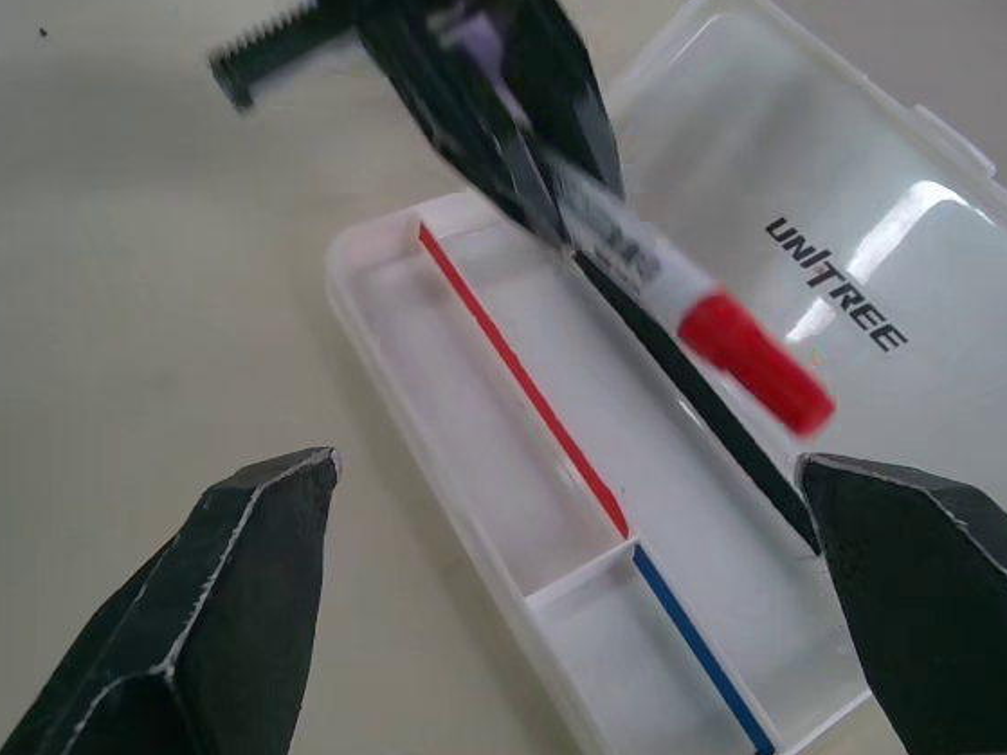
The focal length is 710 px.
Would a ruler show the red marker as wider than 1 inch? True or false?
Answer: False.
